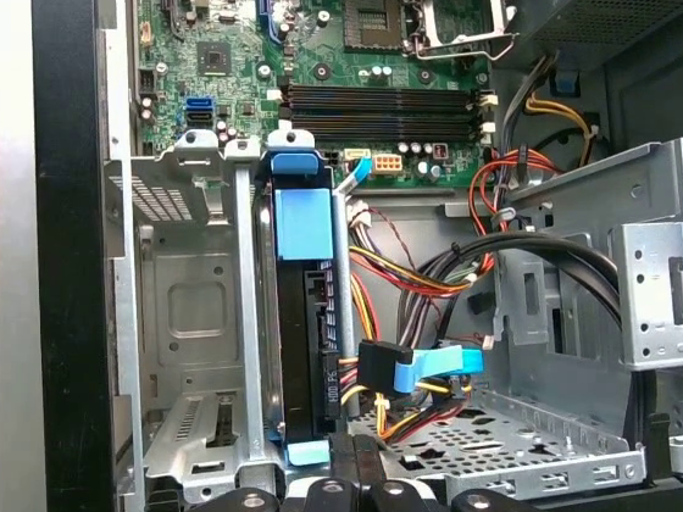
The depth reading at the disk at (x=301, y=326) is 18 centimeters.
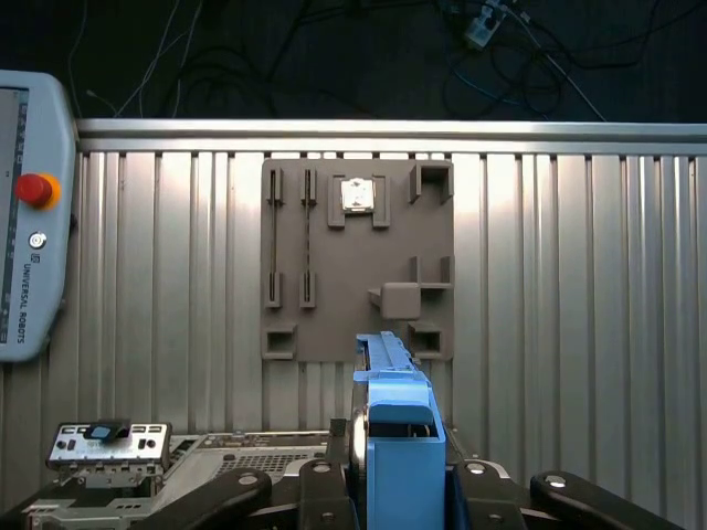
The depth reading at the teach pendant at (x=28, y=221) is 44 centimeters.
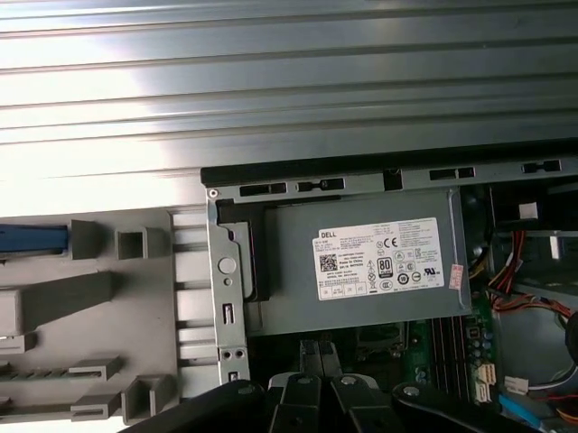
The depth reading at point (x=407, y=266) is 22 centimeters.
